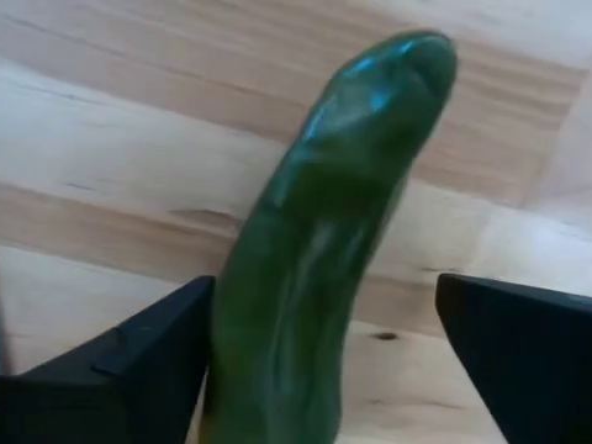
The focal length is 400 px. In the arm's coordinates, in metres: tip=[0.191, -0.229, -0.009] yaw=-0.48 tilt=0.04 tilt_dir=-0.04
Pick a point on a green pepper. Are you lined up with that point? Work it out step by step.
Green pepper: at (315, 223)
Spot straight below the gripper: (329, 290)
Error right in the image ≈ -0.007 m
Error up in the image ≈ 0.028 m
Image right, in the arm's axes = (cos(yaw), sin(yaw)) = (cos(-0.48), sin(-0.48)) = (0.887, -0.462)
Image up, in the arm's axes = (-sin(yaw), cos(yaw)) = (0.462, 0.887)
Move = error right * image right + error up * image up = -0.007 * (0.887, -0.462) + 0.028 * (0.462, 0.887) = (0.007, 0.028) m
Goal = tip + move = (0.191, -0.229) + (0.007, 0.028) = (0.198, -0.201) m
Distance to move = sqrt(0.007^2 + 0.028^2) = 0.029 m
Lined up (within 0.02 m)? 0.029 >= 0.02, so no
